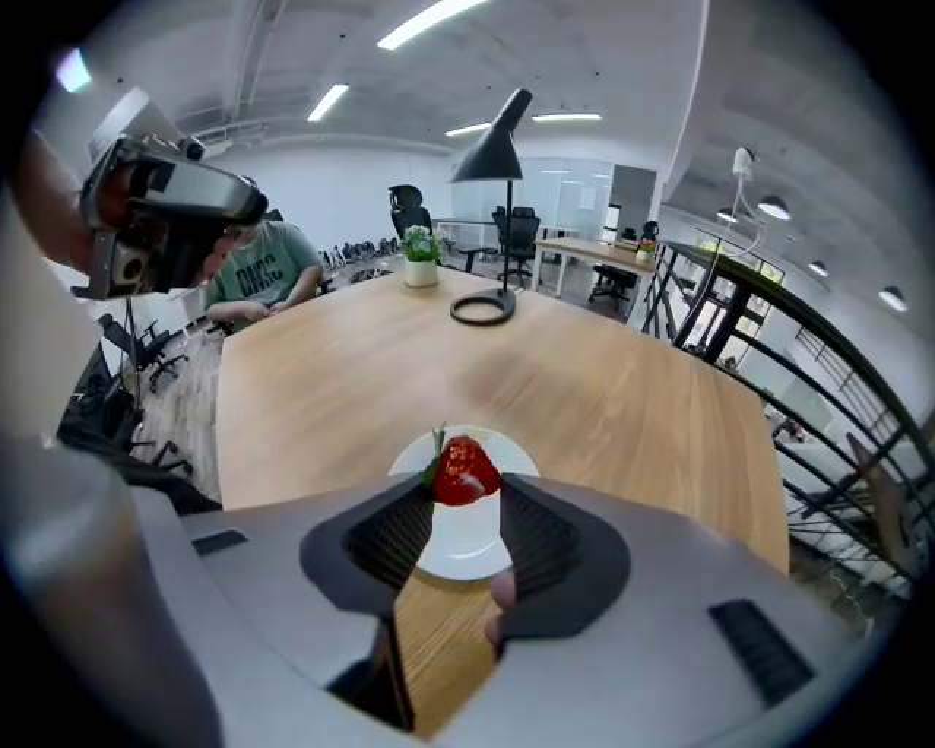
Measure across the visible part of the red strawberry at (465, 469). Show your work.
True size ≈ 2.9 cm
Endpoints: (455, 506), (474, 440)
Size in the image = √((474 - 455)² + (506 - 440)²) = 69 px
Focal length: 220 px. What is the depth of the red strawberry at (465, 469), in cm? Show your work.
Distance from the camera = focal length · true size / size in the image = 220 · 2.9 / 69 = 9.2 cm
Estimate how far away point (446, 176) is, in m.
4.878
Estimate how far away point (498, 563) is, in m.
0.148
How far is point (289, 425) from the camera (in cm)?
25.0
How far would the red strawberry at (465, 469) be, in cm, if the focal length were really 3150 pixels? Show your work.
Distance from the camera = focal length · true size / size in the image = 3150 · 2.9 / 69 = 132.4 cm
